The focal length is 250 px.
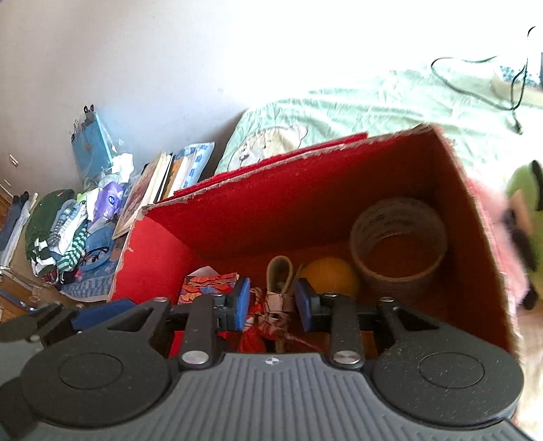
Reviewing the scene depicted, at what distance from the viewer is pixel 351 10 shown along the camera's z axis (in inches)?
13.90

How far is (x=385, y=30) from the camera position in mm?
370

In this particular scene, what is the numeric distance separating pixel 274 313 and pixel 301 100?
1.464ft

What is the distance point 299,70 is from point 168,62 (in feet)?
1.031

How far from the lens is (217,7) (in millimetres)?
384

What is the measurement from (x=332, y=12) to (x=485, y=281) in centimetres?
50.7

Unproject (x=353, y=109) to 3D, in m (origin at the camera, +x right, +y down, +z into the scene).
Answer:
(0.144, -0.196, 0.409)

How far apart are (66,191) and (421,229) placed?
2.934 feet

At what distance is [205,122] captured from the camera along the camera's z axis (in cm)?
64.2

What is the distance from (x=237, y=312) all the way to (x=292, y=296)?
0.458 feet

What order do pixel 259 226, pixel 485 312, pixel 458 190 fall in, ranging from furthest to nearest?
1. pixel 259 226
2. pixel 458 190
3. pixel 485 312

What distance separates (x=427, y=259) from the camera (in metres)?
0.217

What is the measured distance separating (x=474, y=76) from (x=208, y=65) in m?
0.567

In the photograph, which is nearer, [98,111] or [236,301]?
[236,301]

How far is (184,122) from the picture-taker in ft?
2.125

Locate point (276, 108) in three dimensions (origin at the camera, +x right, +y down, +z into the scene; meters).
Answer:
(0.011, -0.241, 0.523)

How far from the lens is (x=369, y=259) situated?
245 millimetres

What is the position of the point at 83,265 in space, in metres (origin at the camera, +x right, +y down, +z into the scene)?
(-0.504, 0.122, 0.553)

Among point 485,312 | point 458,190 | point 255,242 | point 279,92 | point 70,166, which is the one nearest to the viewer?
point 485,312

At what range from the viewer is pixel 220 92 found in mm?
564

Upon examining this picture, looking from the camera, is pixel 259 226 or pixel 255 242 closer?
pixel 259 226

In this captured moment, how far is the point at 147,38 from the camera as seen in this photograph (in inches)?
17.48

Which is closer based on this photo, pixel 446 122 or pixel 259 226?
pixel 259 226
